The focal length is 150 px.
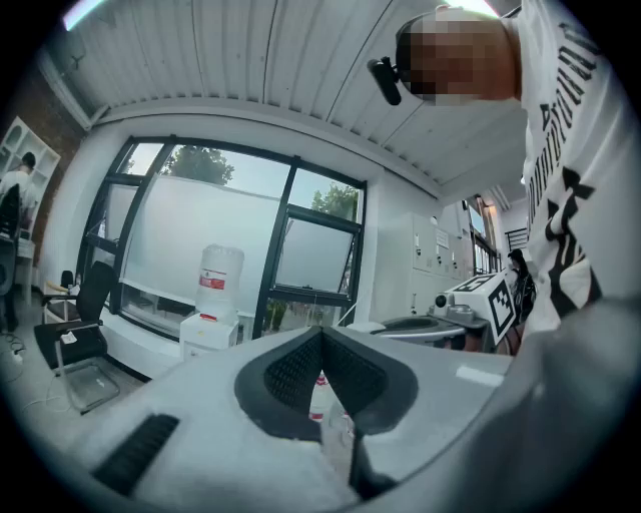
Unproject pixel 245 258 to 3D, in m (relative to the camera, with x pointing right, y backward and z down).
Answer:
(-0.720, -1.373, 0.034)

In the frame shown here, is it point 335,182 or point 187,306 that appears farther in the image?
point 335,182

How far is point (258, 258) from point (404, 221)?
1.34 meters

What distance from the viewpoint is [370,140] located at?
4.953 feet

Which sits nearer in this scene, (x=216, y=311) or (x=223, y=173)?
(x=216, y=311)

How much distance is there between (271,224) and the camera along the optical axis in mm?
1485

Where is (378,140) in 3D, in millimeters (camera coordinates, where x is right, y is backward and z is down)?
(685, -1485, -1356)

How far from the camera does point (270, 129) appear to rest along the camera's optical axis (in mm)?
1303

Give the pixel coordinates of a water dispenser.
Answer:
(214, 300)

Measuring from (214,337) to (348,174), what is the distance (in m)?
2.10

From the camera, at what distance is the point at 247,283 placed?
4.422 ft

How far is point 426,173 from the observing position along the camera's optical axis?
1.76 metres

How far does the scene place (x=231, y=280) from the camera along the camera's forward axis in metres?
0.83

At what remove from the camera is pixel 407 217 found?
110.0 cm

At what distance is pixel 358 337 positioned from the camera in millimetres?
88

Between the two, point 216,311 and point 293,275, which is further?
point 293,275

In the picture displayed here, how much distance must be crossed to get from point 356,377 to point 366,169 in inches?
80.71

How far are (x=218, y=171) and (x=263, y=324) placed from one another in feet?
5.56
